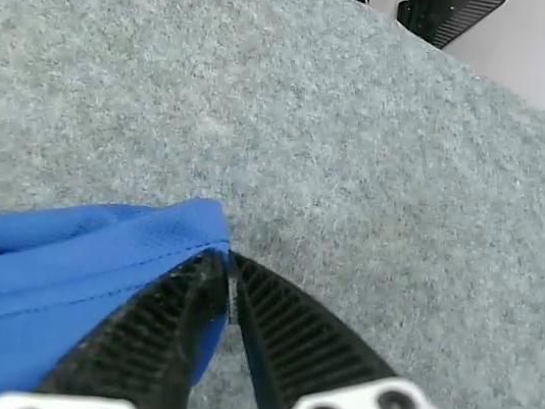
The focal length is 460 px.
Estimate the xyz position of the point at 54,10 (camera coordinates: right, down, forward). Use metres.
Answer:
(-0.101, -0.090, 0.210)

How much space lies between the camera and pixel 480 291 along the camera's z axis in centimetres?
24.4

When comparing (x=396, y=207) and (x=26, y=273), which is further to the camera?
(x=396, y=207)

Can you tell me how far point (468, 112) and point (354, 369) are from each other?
0.22 metres

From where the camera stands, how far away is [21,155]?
0.636 ft

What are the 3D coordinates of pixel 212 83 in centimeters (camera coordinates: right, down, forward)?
(-2.9, -6.0, 22.5)

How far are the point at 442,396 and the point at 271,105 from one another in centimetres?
16.0

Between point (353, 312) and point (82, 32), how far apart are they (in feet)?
0.60

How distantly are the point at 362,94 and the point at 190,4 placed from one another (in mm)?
101

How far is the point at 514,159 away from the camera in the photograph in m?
0.27

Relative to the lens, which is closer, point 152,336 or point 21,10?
point 152,336

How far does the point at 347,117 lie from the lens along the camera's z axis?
0.24 metres

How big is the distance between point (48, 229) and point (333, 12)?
18.7 cm

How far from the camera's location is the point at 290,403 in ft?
0.27

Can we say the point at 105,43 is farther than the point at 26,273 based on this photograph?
Yes

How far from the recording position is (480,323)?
23.9 centimetres

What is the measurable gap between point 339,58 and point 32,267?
0.593 ft

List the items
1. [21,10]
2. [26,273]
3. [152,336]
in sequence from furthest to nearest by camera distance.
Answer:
[21,10]
[26,273]
[152,336]

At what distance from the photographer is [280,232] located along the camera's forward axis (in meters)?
0.22

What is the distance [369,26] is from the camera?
26.1 centimetres

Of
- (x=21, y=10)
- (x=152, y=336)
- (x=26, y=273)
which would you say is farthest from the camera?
(x=21, y=10)

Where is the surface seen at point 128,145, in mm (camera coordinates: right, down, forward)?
(-65, -27, 207)

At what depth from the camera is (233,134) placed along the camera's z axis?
0.22 m
